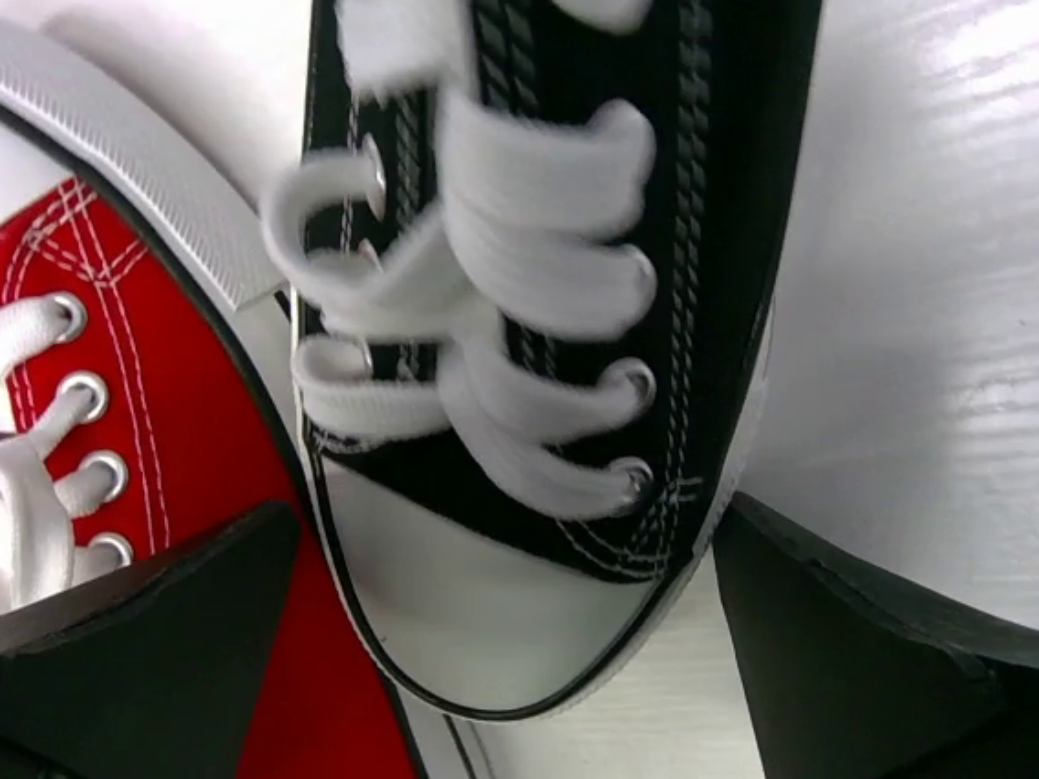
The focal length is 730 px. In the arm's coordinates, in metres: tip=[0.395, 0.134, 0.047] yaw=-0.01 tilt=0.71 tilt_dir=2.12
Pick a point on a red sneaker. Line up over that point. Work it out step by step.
Red sneaker: at (114, 331)
Going straight down, the gripper lands at: (501, 511)
Error right in the picture ~ -0.066 m
Error up in the picture ~ 0.039 m
Picture right, in the arm's axes = (cos(yaw), sin(yaw)) = (cos(-0.01), sin(-0.01)) = (1.000, -0.010)
Picture up, in the arm's axes = (-sin(yaw), cos(yaw)) = (0.010, 1.000)
Move = error right * picture right + error up * picture up = -0.066 * (1.000, -0.010) + 0.039 * (0.010, 1.000) = (-0.066, 0.040) m
Target = tip + move = (0.395, 0.134) + (-0.066, 0.040) = (0.329, 0.174) m
Length of the move = sqrt((-0.066)**2 + 0.040**2) = 0.077 m
Already lined up (within 0.02 m)? 0.077 >= 0.02, so no
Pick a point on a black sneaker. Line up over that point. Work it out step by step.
Black sneaker: at (533, 394)
Going straight down, the gripper lands at: (501, 511)
Error right in the picture ~ 0.026 m
Error up in the picture ~ 0.037 m
Picture right, in the arm's axes = (cos(yaw), sin(yaw)) = (cos(-0.01), sin(-0.01)) = (1.000, -0.010)
Picture up, in the arm's axes = (-sin(yaw), cos(yaw)) = (0.010, 1.000)
Move = error right * picture right + error up * picture up = 0.026 * (1.000, -0.010) + 0.037 * (0.010, 1.000) = (0.026, 0.037) m
Target = tip + move = (0.395, 0.134) + (0.026, 0.037) = (0.421, 0.171) m
Length of the move = sqrt(0.026**2 + 0.037**2) = 0.045 m
Already lined up (within 0.02 m)? 0.045 >= 0.02, so no
